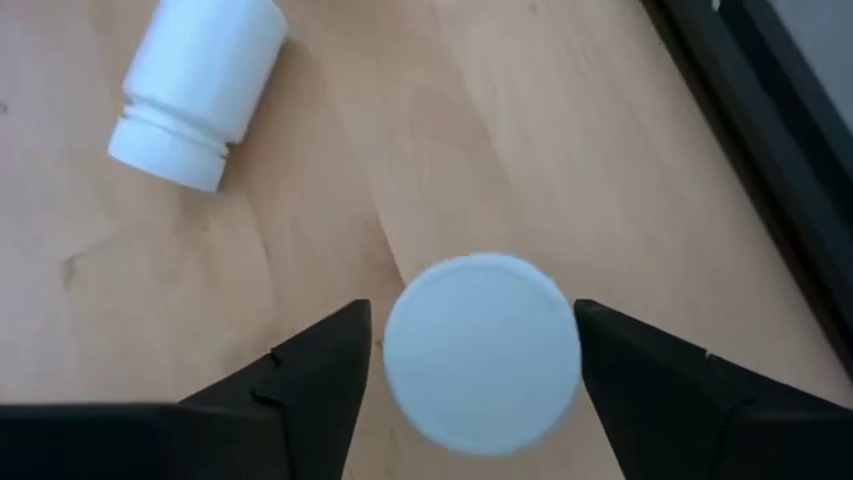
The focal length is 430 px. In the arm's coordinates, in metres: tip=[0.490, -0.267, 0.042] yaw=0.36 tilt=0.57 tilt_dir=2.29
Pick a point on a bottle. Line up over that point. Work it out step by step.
Bottle: pixel (200, 71)
Spot straight below the gripper: (470, 315)
Offset right in the picture ≈ -0.087 m
Offset up in the picture ≈ 0.079 m
Picture right, in the arm's axes = (cos(yaw), sin(yaw)) = (cos(0.36), sin(0.36)) = (0.936, 0.352)
Picture up, in the arm's axes = (-sin(yaw), cos(yaw)) = (-0.352, 0.936)
Move = offset right × picture right + offset up × picture up = -0.087 × (0.936, 0.352) + 0.079 × (-0.352, 0.936) = (-0.109, 0.043) m
Target = tip + move = (0.490, -0.267) + (-0.109, 0.043) = (0.381, -0.224) m
Distance to move = √((-0.109)² + 0.043²) = 0.117 m
Already lined up (within 0.02 m)? 0.117 ≥ 0.02, so no
